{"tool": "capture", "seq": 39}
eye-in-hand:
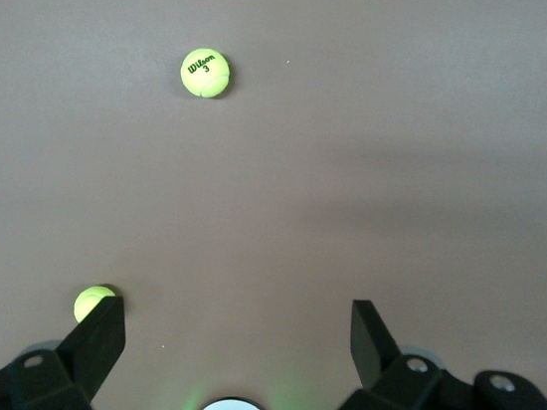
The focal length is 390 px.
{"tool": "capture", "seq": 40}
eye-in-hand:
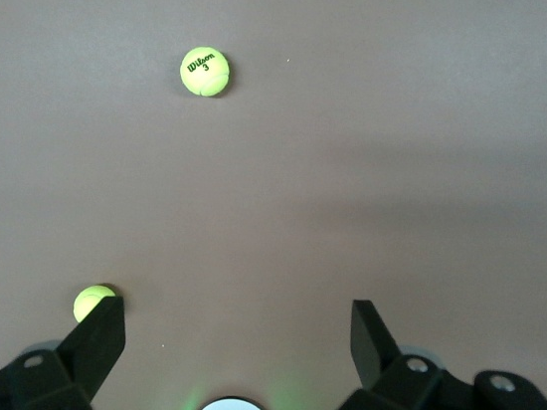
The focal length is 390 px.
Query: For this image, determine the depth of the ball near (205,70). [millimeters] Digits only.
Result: 527
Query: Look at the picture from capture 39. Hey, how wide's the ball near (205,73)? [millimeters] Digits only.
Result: 68
